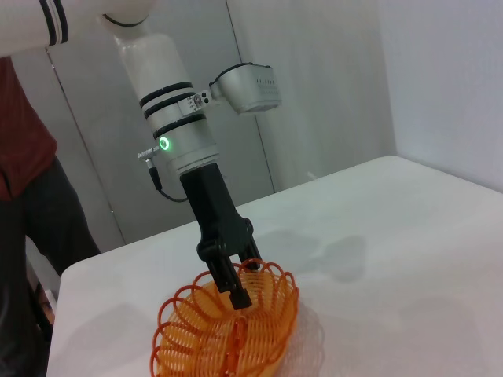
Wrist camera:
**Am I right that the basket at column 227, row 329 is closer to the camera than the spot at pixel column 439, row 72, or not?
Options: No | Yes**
Yes

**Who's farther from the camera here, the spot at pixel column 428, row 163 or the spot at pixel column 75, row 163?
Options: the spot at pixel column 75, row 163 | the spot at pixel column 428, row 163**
the spot at pixel column 75, row 163

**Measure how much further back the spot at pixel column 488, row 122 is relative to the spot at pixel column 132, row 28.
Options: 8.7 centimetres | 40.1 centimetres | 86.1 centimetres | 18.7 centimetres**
18.7 centimetres

